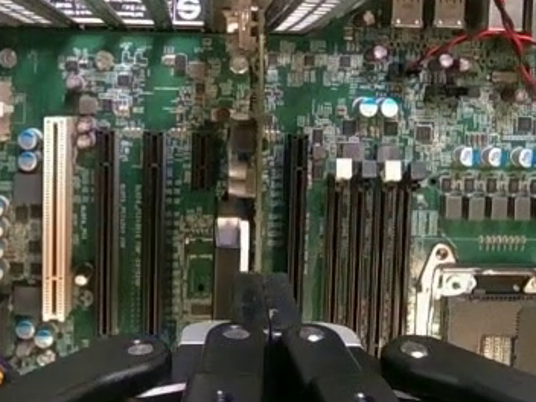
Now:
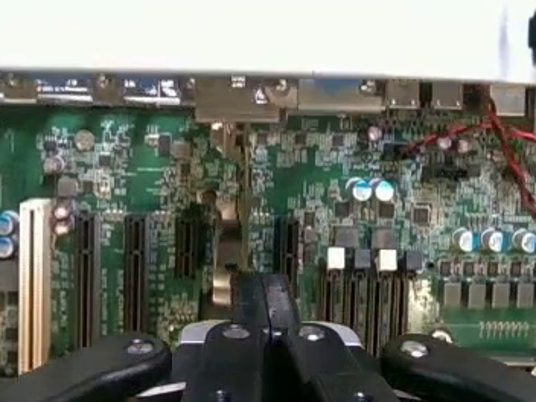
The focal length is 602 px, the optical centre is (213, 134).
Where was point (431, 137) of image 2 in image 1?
[434, 50]
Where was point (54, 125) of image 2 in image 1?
[75, 46]
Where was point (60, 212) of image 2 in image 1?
[81, 126]
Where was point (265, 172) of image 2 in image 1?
[276, 92]
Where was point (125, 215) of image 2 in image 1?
[143, 131]
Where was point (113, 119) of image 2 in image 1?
[131, 41]
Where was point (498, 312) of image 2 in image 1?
[497, 225]
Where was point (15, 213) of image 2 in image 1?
[39, 130]
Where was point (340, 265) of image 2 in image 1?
[348, 175]
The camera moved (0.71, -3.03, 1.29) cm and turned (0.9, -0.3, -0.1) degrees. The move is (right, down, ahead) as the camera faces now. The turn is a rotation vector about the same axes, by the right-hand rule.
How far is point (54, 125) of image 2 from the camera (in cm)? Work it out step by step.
Match in image 1: (75, 46)
Lens distortion: small
With the camera's turn undone = (75, 46) rotated by (-0.9, 0.3, 0.1) degrees = (79, 55)
Shift in y = 55 - 125 = -70 px
Pixels from centre = 55 - 134 = -79 px
Depth = (focal length * move down - pixels from centre * move ahead) / shift = (602 * (-3.03) - (-79) * 1.29) / (-70) = (-1824.06 - (-101.91)) / (-70) = -1722.15 / (-70) = 24.6 cm
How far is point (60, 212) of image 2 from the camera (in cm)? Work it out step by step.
Match in image 1: (81, 126)
Lens distortion: small
With the camera's turn undone = (81, 126) rotated by (-0.9, 0.3, 0.1) degrees = (84, 135)
Shift in y = 135 - 212 = -77 px
Pixels from centre = 135 - 134 = 1 px
Depth = (focal length * move down - pixels from centre * move ahead) / shift = (602 * (-3.03) - 1 * 1.29) / (-77) = (-1824.06 - 1.29) / (-77) = -1825.35 / (-77) = 23.7 cm
